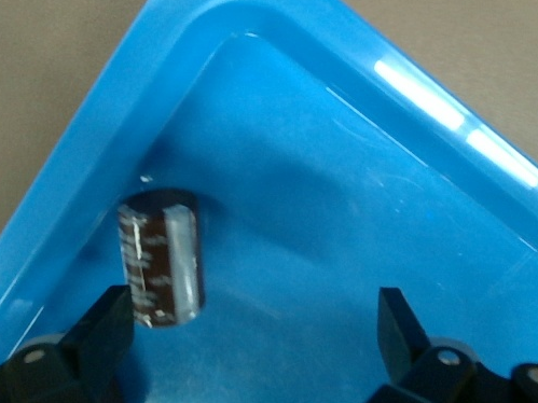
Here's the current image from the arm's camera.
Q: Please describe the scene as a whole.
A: A dark brown cylindrical component, which appears to be an electrolytic capacitor, lies inside a blue tray on a tan surface. Two black gripper fingers extend into view from the bottom of the image. Bright reflections of light appear on the tray's rim at the upper right.
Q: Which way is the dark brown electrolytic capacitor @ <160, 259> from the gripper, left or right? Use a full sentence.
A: In the photo, the dark brown electrolytic capacitor @ <160, 259> is found to the left of the gripper.
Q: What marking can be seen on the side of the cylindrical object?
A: A pale silvery stripe runs along its length.
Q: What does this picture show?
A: The picture shows a blue tray containing a small brown and silver cylinder, with black gripper fingers visible at the lower edge.
